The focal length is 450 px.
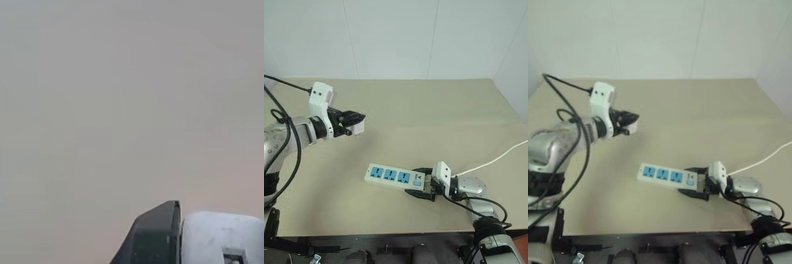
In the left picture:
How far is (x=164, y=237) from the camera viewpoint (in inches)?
3.12

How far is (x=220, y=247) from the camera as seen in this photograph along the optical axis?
0.09 metres

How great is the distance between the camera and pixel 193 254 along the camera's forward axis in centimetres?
8.7

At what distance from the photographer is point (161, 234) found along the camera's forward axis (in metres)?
0.08

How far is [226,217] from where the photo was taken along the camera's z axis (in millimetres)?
101
